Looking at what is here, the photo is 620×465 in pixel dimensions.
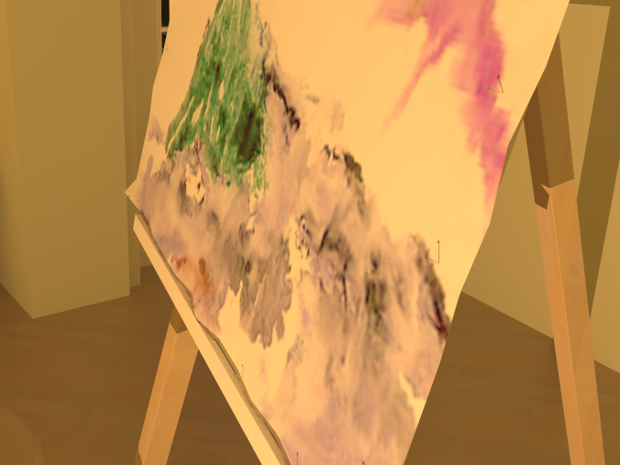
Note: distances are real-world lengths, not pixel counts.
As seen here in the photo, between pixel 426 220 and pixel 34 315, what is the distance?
7.21ft

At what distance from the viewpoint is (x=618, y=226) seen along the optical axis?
245 cm

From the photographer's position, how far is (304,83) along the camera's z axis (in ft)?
3.16

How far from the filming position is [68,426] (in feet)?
6.95

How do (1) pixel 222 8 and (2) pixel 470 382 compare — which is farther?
(2) pixel 470 382

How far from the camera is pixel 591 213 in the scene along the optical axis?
252 cm

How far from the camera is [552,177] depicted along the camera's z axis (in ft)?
4.35

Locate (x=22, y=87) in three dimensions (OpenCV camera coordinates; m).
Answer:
(-0.83, -0.42, 2.38)

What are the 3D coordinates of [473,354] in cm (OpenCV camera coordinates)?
(53, 39, 259)

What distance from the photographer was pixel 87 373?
236 centimetres

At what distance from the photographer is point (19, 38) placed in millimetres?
2333

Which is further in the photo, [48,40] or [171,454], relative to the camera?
[48,40]

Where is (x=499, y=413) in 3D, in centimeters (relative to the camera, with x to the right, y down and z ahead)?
(54, 51, 229)

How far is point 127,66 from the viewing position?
2623 mm

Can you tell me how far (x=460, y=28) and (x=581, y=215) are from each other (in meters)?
2.00

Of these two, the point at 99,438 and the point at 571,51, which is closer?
the point at 99,438

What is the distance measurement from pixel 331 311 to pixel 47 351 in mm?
1838

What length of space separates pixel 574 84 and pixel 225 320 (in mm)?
1767

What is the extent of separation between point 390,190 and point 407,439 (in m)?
0.23

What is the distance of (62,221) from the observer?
2.60 m

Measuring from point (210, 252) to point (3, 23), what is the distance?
148cm

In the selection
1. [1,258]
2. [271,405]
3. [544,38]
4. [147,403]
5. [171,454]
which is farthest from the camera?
[1,258]

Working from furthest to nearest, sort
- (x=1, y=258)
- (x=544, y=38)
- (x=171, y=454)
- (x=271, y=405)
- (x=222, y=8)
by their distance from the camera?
(x=1, y=258) → (x=171, y=454) → (x=222, y=8) → (x=271, y=405) → (x=544, y=38)
